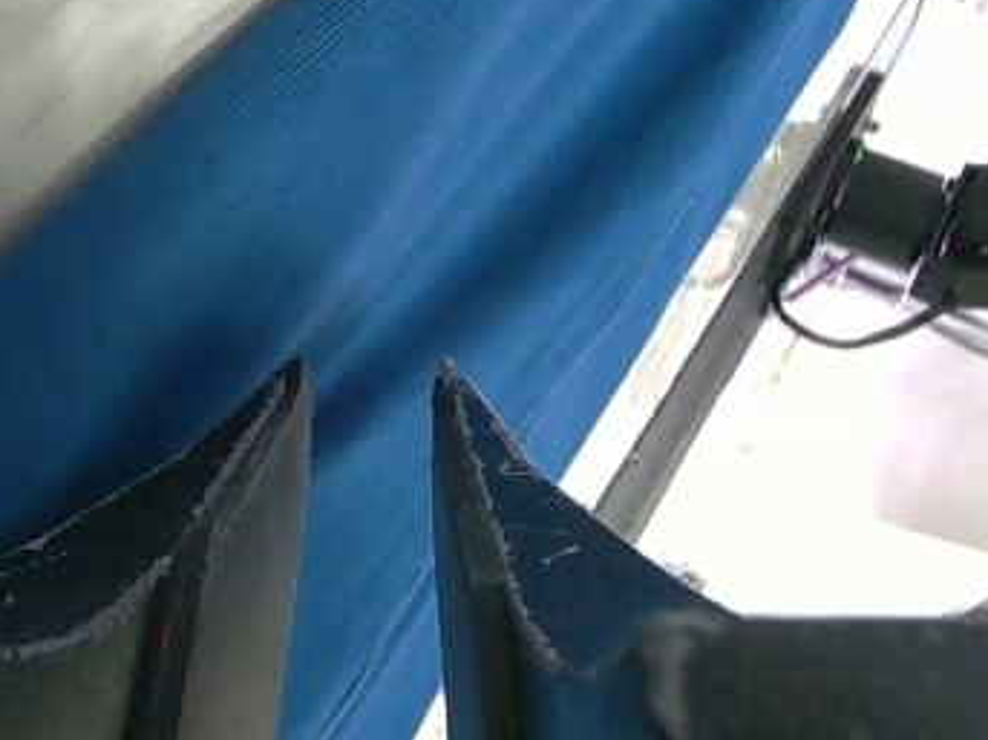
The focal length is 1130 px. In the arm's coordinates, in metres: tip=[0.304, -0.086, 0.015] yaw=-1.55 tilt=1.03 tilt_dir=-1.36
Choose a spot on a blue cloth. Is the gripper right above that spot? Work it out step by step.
Blue cloth: pixel (473, 148)
Where the gripper would land: (311, 372)
Error right in the picture ≈ 0.040 m
Error up in the picture ≈ 0.013 m
Picture right, in the arm's axes = (cos(yaw), sin(yaw)) = (cos(-1.55), sin(-1.55)) = (0.021, -1.000)
Picture up, in the arm's axes = (-sin(yaw), cos(yaw)) = (1.000, 0.021)
Move = error right × picture right + error up × picture up = 0.040 × (0.021, -1.000) + 0.013 × (1.000, 0.021) = (0.014, -0.040) m
New position = tip + move = (0.304, -0.086) + (0.014, -0.040) = (0.318, -0.126) m
Length of the move = √(0.014² + (-0.040)²) = 0.042 m
Lined up (within 0.02 m)? 0.042 ≥ 0.02, so no
